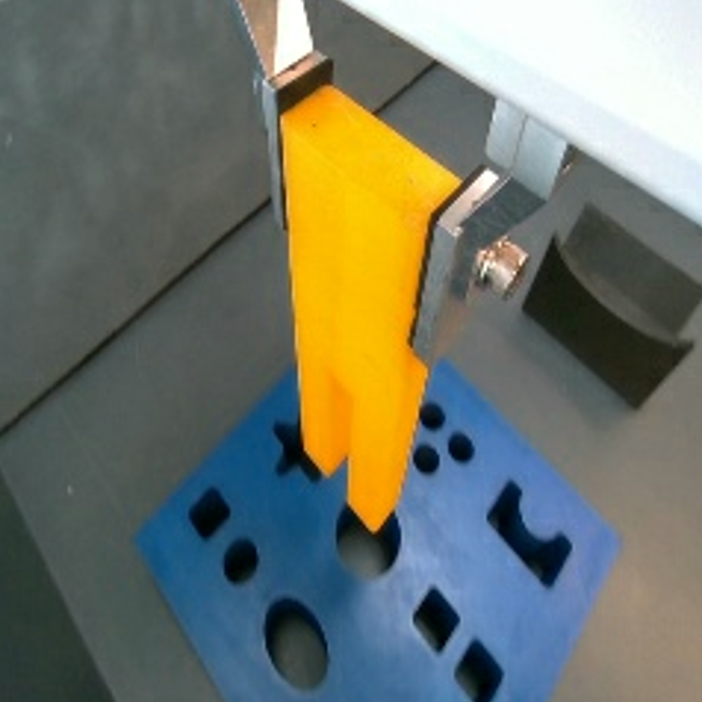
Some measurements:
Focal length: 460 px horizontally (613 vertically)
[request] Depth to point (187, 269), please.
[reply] The range from the camera to point (187, 269) is 444 mm.
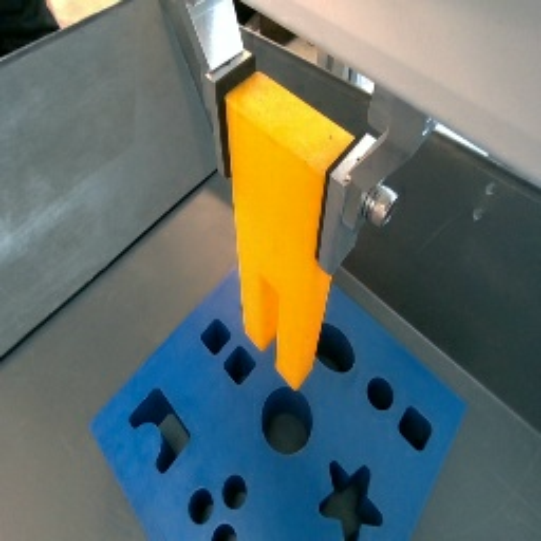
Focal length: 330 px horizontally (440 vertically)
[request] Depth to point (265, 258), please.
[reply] The range from the camera to point (265, 258) is 167 mm.
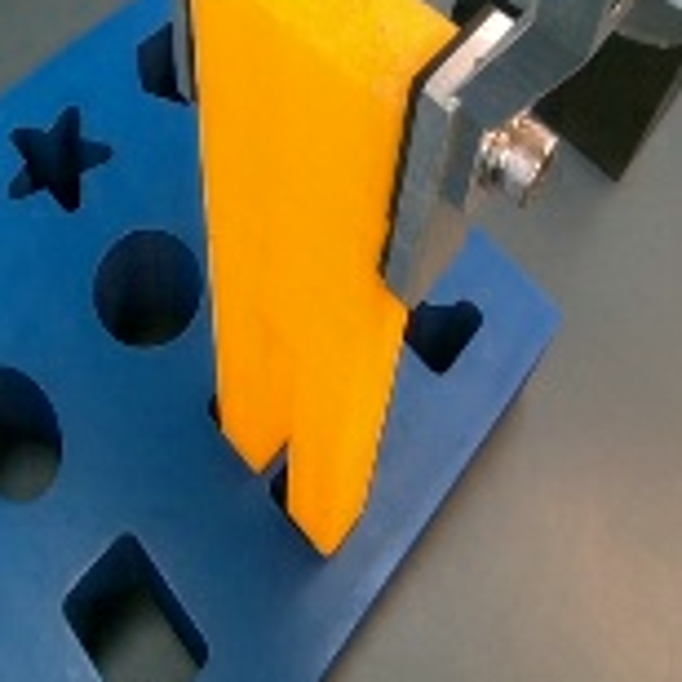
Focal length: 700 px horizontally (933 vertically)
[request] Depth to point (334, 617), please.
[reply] The range from the camera to point (334, 617) is 226 mm.
